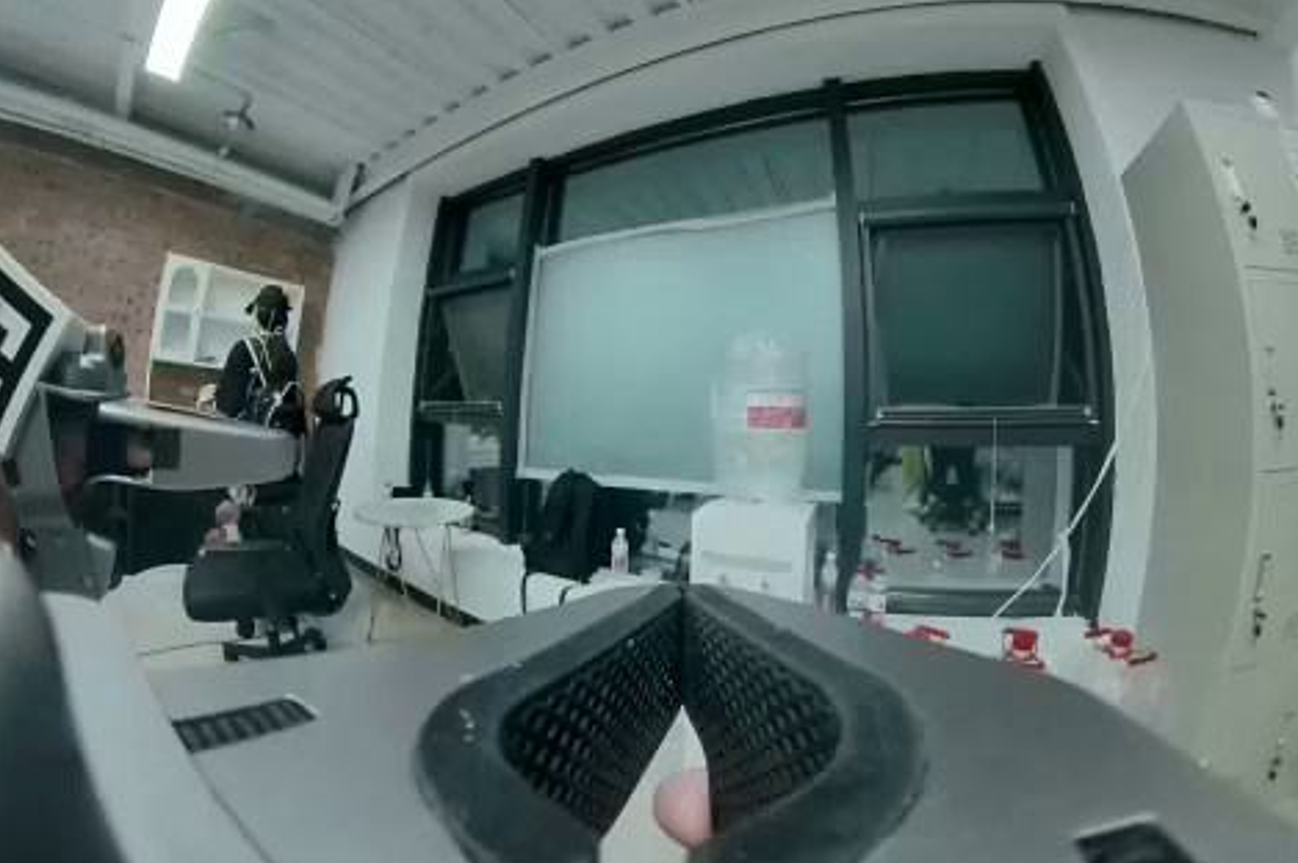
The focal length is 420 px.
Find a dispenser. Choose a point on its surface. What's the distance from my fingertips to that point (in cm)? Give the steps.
Where the fingertips would meet: at (659, 575), depth ≈ 10.7 cm
Dispenser: at (754, 540), depth ≈ 100.2 cm
Forward = object depth - fingertip depth = 100.2 - 10.7 = 89.5 cm
Right of the fingertips ≈ 18.0 cm
Down from the fingertips ≈ 35.3 cm
Total distance = √(forward² + right² + down²) = √(89.5² + 18.0² + 35.3²) = 97.9 cm
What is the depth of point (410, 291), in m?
2.508
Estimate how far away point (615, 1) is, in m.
1.515
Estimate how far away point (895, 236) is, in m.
1.530
